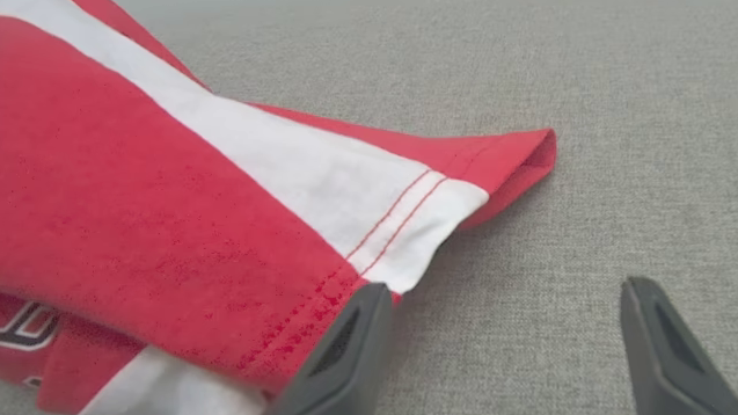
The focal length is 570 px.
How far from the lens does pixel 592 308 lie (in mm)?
146

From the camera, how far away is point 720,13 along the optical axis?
0.253 m

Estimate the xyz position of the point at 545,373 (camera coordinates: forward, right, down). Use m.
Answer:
(0.138, 0.044, 0.042)

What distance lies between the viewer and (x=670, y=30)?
0.815 feet

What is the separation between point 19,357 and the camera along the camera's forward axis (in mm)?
146

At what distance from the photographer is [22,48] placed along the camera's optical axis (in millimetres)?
166

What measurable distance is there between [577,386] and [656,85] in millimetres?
140

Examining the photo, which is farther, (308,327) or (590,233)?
(590,233)

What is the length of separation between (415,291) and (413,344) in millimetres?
18

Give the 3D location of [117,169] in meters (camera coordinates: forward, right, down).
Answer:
(0.148, -0.057, -0.008)

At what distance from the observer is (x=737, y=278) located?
138 millimetres

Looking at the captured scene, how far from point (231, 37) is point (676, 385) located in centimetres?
36.4

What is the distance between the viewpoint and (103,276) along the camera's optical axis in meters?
0.139

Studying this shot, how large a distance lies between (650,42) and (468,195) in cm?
15.7

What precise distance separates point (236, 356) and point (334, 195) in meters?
0.044

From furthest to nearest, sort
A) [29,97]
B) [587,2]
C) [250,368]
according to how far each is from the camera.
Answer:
1. [587,2]
2. [29,97]
3. [250,368]

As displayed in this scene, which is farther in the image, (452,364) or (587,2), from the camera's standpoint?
(587,2)

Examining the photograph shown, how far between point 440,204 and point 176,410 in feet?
0.263

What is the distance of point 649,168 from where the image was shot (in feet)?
0.585

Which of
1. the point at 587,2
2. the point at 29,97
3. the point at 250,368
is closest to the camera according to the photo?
the point at 250,368

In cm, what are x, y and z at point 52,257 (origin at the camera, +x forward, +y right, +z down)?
(14.0, -6.7, 1.1)

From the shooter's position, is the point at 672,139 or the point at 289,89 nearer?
the point at 672,139

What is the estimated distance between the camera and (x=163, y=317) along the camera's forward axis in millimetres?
136
